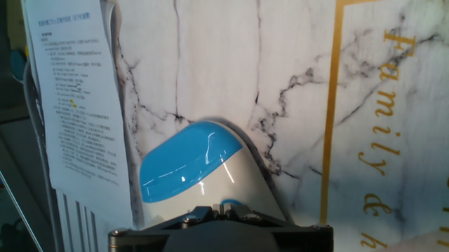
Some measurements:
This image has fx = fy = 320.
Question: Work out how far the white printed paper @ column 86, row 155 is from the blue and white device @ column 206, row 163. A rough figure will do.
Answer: 25 centimetres

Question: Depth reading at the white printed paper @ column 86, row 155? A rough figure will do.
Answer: 44 centimetres

